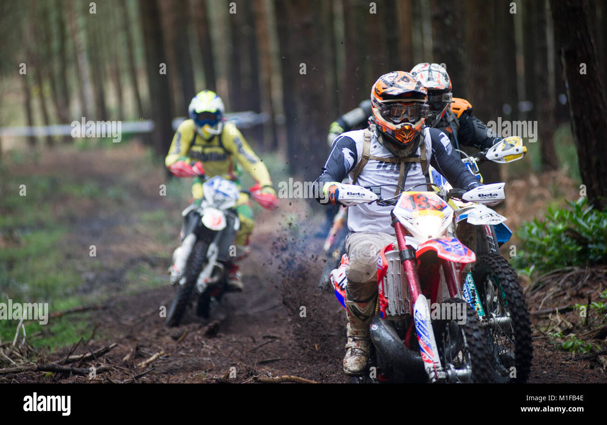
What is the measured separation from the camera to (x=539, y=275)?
23.2 feet

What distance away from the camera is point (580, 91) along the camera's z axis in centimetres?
707

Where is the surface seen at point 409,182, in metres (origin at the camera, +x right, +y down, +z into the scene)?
(0.82, -0.23, 4.84)

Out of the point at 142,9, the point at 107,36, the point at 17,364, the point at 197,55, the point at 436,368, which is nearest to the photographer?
the point at 436,368

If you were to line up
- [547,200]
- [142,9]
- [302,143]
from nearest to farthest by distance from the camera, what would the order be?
[547,200] → [302,143] → [142,9]

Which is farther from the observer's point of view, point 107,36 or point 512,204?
point 107,36

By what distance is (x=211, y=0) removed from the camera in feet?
117

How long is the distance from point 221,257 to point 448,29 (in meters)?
4.31

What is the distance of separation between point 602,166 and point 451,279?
386 centimetres

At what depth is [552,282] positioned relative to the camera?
6.81m

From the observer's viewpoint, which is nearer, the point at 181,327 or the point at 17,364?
the point at 17,364

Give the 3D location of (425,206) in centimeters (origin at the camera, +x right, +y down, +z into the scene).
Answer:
(82, -4, 423)

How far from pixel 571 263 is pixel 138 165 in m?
15.9

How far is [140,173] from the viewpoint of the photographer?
63.0 ft

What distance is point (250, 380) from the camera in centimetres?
498

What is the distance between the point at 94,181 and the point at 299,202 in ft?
24.5

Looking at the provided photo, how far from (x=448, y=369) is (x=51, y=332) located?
505 centimetres

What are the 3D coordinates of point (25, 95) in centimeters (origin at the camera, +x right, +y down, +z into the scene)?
(-1154, -484, 2611)

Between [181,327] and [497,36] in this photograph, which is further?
[497,36]

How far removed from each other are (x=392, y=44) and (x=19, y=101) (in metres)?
31.3

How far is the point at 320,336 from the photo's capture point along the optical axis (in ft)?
19.8

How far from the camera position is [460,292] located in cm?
414

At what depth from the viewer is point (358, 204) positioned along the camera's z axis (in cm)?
477
